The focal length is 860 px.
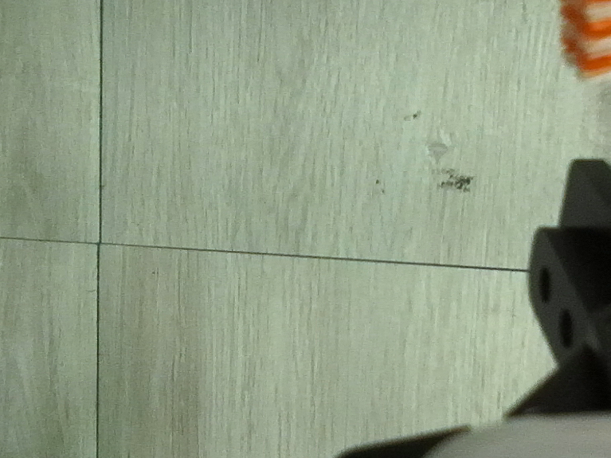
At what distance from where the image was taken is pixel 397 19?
0.397m

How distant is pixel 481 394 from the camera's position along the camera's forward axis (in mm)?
413

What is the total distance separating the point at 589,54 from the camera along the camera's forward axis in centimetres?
12.6

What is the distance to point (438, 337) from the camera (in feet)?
1.354

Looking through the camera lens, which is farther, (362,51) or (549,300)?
(362,51)

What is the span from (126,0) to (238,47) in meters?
0.061

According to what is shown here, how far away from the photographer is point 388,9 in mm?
397

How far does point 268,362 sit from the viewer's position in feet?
1.403

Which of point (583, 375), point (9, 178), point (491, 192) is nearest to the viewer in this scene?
point (583, 375)

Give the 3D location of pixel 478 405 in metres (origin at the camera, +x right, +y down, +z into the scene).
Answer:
(0.083, 0.084, 0.414)

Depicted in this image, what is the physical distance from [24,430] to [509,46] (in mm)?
313

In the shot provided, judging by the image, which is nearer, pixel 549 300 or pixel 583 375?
pixel 583 375

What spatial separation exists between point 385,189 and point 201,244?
95 mm

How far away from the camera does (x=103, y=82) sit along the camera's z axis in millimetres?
423

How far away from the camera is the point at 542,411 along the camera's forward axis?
0.106m

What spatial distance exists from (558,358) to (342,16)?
11.59 inches

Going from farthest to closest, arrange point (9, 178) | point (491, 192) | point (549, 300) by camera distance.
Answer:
point (9, 178) > point (491, 192) > point (549, 300)

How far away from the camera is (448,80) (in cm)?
39.7

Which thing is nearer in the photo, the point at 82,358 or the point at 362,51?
the point at 362,51

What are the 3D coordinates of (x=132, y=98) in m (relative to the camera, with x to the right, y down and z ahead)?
(-0.085, -0.064, 0.422)

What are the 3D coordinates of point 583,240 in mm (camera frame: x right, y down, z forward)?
(45, 2, 141)

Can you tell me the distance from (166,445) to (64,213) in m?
0.131

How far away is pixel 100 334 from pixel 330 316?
12.0 centimetres
